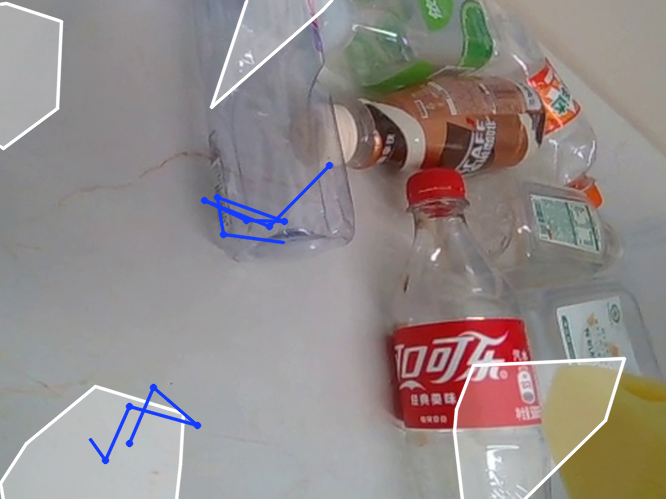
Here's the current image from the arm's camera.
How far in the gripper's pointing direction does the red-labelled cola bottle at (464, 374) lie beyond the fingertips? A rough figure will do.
12 centimetres
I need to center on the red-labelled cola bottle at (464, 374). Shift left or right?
right
